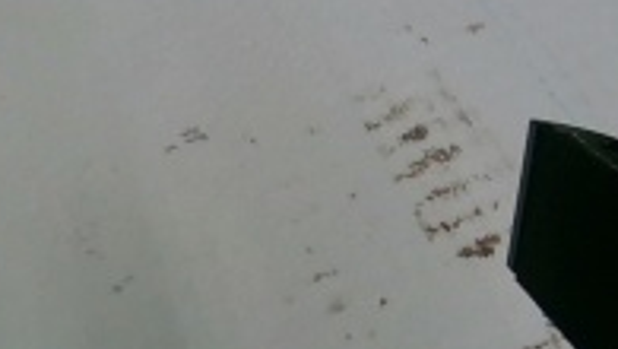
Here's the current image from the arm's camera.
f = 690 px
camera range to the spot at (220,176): 23.9 centimetres
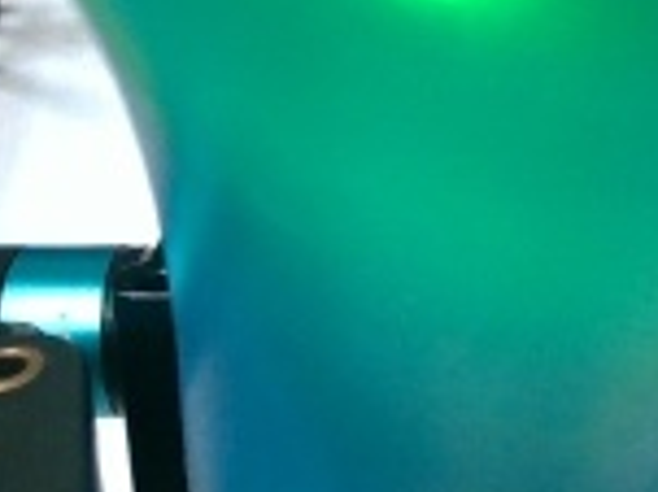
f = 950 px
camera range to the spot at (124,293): 8.8 centimetres
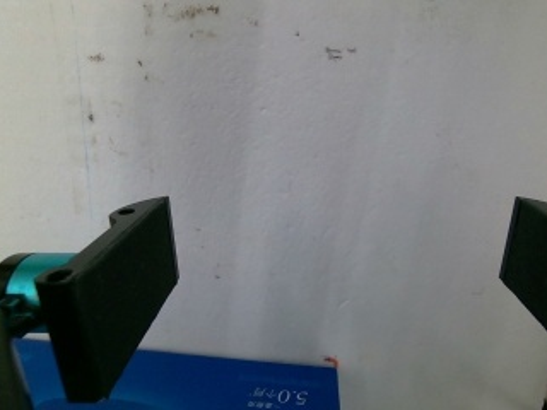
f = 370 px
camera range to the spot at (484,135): 19.5 centimetres
